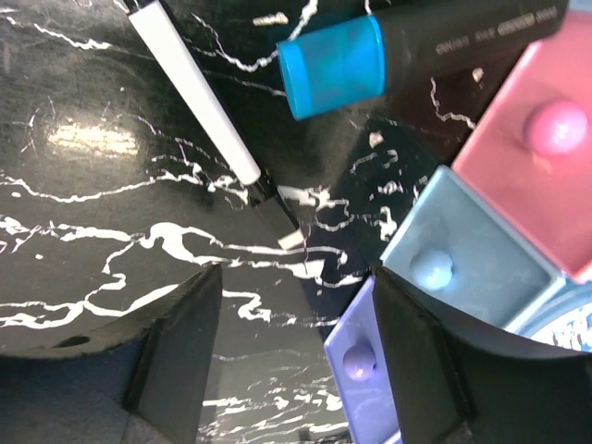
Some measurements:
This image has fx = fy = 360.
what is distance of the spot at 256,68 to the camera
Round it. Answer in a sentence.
The depth of the spot at 256,68 is 13 cm.
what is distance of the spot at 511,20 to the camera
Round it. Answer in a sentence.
The depth of the spot at 511,20 is 12 cm.
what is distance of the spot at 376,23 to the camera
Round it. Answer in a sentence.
The depth of the spot at 376,23 is 11 cm.
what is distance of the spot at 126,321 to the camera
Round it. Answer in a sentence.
The depth of the spot at 126,321 is 9 cm.
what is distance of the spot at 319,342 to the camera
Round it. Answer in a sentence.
The depth of the spot at 319,342 is 25 cm.
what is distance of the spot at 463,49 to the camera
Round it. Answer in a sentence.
The depth of the spot at 463,49 is 13 cm.
